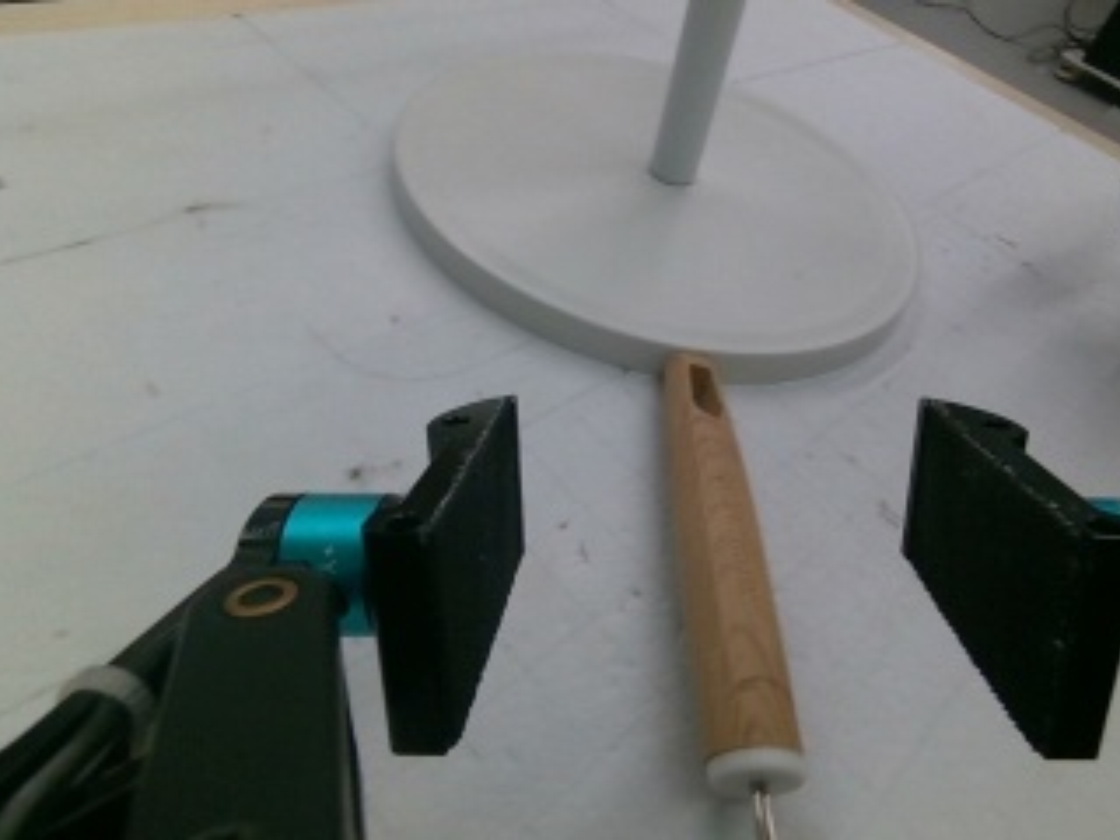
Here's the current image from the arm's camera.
width (the wooden handle) (centimeters) ... 1.9
depth at the wooden handle (centimeters) ... 15.2
